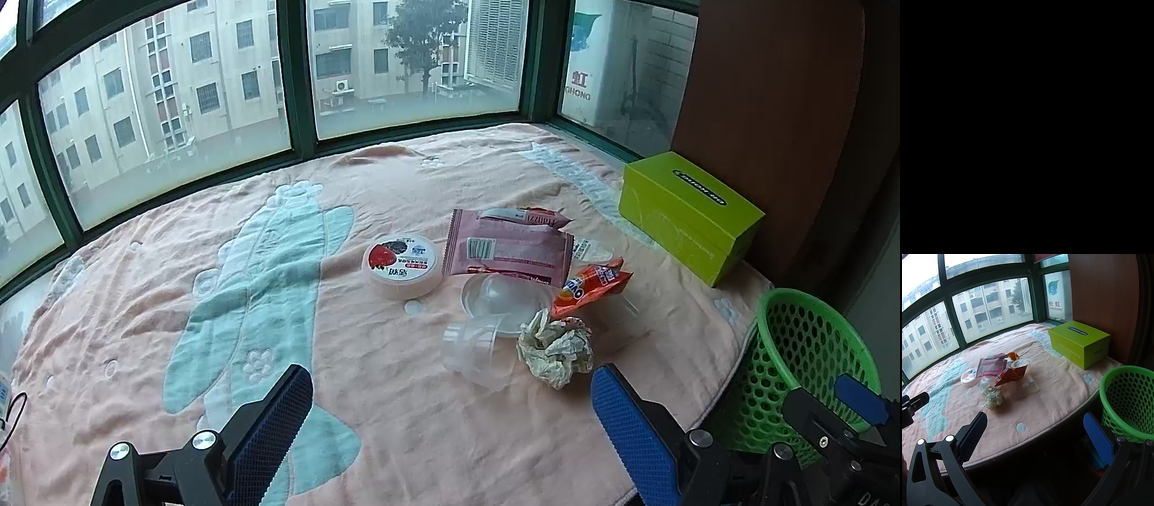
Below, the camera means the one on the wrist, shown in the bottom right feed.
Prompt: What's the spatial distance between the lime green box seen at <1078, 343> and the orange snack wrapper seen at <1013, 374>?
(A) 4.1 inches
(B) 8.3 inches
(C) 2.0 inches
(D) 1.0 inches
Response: B

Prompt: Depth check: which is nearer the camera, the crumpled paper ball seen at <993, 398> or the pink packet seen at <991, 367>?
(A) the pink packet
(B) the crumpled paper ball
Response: B

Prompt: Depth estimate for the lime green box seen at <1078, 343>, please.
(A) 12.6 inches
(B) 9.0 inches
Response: A

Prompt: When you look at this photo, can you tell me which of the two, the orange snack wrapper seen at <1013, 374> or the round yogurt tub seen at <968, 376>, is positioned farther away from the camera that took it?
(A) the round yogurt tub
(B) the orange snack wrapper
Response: A

